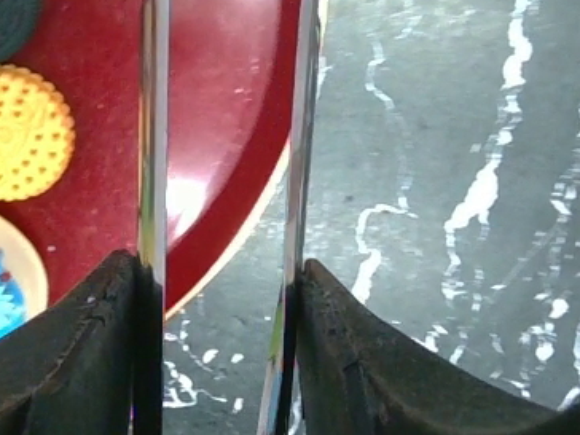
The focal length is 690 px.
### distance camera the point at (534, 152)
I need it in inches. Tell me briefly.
In camera coordinates, the point at (534, 152) has a depth of 11.2 inches.

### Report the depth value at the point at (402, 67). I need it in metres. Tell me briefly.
Measured from the camera, the point at (402, 67) is 0.263 metres away.

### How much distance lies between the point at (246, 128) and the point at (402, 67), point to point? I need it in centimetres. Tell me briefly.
Measured in 3D, the distance from the point at (246, 128) to the point at (402, 67) is 6.4 centimetres.

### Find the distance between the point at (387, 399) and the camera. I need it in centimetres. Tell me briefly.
The point at (387, 399) sits 7.4 centimetres from the camera.

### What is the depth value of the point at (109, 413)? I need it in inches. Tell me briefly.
Looking through the camera, the point at (109, 413) is about 4.1 inches away.

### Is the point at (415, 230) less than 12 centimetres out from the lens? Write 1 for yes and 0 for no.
0

